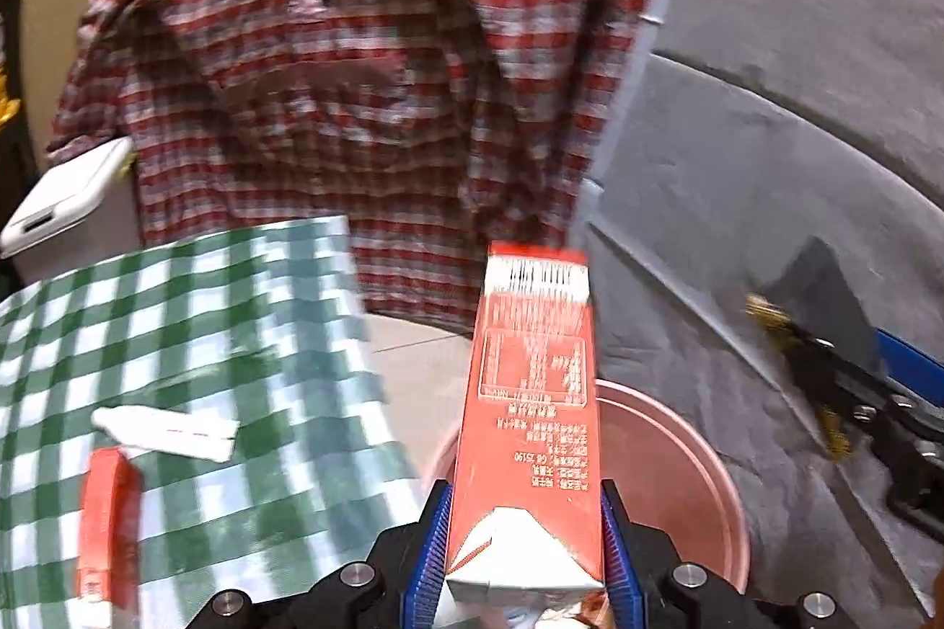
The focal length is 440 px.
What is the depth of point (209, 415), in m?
0.232
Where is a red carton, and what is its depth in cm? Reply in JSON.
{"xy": [524, 542], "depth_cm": 10.1}
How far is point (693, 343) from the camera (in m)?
0.371
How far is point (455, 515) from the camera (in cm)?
10.4
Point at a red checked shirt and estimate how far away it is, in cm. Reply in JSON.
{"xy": [416, 74], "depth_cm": 43.2}
